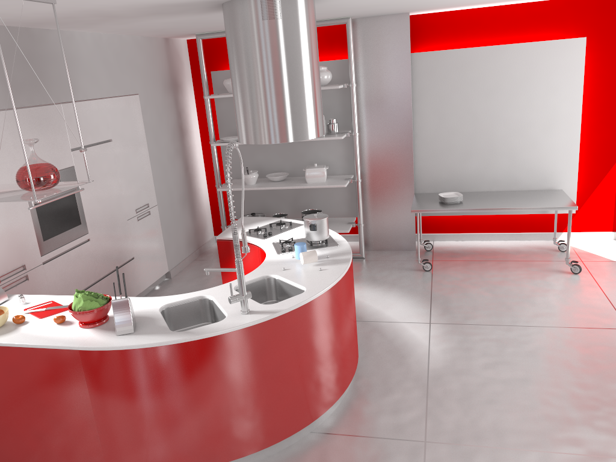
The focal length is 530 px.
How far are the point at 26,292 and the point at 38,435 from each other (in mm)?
1348

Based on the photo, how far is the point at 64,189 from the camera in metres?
2.78

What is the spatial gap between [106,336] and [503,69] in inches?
184

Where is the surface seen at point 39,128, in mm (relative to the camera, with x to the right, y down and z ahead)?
(-2064, -788, 4099)

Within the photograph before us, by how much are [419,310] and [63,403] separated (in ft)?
9.80

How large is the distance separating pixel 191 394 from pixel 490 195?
13.4 ft

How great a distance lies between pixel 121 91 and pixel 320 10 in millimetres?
2069

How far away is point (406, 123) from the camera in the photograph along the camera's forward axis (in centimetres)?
582

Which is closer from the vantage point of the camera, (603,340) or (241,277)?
(241,277)

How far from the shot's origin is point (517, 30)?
18.5ft

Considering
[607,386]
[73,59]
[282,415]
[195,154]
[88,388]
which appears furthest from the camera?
[195,154]

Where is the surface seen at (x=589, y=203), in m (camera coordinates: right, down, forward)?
(3.16, -0.31, 5.99)

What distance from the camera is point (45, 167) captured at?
2.76 metres

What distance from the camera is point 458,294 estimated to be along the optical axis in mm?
4988

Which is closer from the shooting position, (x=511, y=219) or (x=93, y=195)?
(x=93, y=195)

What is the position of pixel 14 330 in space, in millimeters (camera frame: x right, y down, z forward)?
(-1625, 550, 2949)

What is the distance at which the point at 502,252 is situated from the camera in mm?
5948

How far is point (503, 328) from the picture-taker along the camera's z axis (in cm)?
430

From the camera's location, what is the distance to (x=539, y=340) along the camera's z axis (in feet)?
13.4

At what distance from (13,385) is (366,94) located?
4.37 metres

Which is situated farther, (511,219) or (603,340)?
(511,219)

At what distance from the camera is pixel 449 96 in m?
5.71

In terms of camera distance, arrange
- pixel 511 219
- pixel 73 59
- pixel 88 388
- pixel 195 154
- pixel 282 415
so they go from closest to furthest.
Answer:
pixel 88 388 < pixel 282 415 < pixel 73 59 < pixel 511 219 < pixel 195 154
